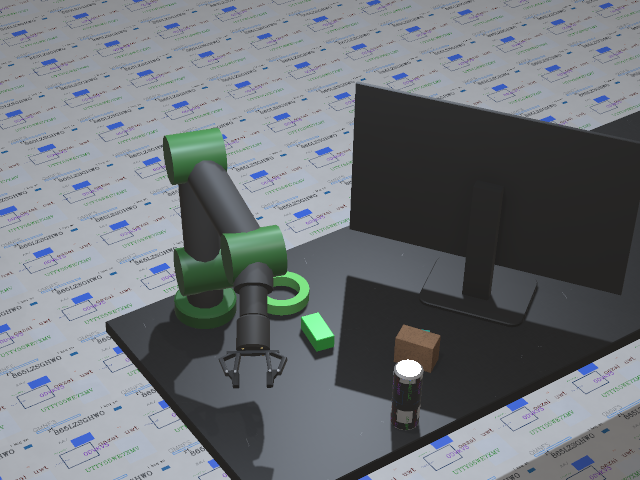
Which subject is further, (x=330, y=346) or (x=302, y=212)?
(x=302, y=212)

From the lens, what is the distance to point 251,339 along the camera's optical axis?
2.502 meters

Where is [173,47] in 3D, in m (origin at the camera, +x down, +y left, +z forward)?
(-0.708, 0.538, 5.146)

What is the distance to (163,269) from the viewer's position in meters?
4.102

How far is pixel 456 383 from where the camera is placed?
268.4cm

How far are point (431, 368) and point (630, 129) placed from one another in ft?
3.413

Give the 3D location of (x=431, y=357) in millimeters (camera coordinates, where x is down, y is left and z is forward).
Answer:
(225, -214, 2681)

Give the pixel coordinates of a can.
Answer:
(406,394)

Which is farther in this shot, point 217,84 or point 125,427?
point 217,84

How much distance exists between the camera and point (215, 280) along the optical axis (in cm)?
274.0

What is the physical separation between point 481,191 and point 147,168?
2001 millimetres

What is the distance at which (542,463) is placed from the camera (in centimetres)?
351.3

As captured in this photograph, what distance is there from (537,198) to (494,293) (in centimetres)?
26.5

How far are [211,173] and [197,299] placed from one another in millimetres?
295

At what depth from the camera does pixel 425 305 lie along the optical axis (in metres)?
2.867

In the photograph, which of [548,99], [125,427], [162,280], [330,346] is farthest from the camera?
[548,99]

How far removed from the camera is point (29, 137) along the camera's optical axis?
182.92 inches

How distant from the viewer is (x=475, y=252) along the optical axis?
9.219ft

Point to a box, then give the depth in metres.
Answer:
(417, 347), 2.682 metres
